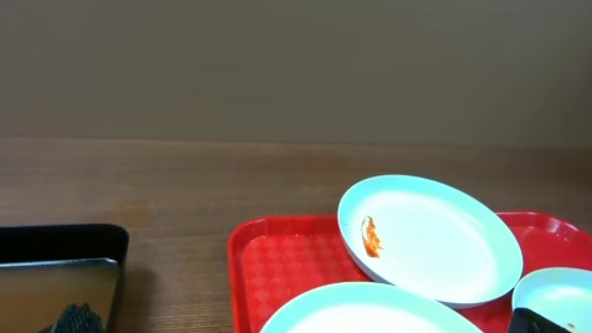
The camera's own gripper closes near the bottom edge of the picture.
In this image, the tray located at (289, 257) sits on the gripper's left.
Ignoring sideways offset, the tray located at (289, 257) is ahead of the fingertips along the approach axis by 24.6 centimetres.
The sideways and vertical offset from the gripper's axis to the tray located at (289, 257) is 1.5 centimetres to the left and 15.6 centimetres down.
